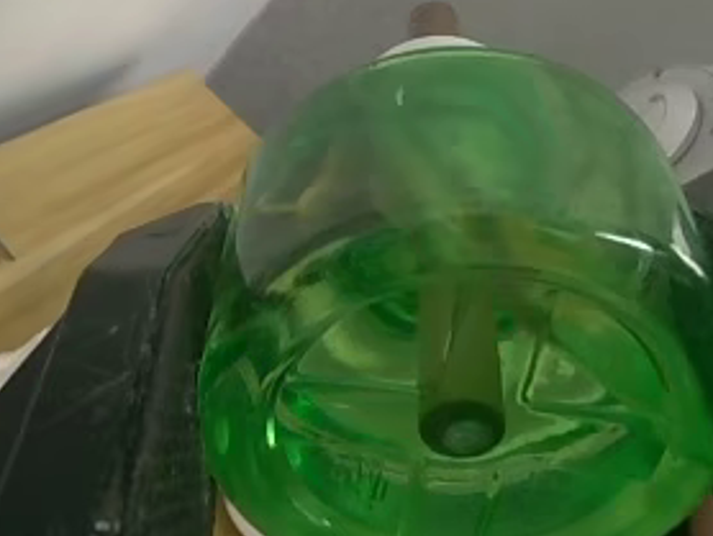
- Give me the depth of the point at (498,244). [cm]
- 8 cm.
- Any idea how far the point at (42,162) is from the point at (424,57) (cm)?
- 36 cm.
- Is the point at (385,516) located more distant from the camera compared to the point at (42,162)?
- No.
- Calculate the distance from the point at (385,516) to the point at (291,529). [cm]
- 1 cm.
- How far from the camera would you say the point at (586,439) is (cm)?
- 9 cm.
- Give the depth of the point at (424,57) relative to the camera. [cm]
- 10 cm.
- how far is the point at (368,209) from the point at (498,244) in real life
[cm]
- 1 cm.
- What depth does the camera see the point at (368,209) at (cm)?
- 8 cm.
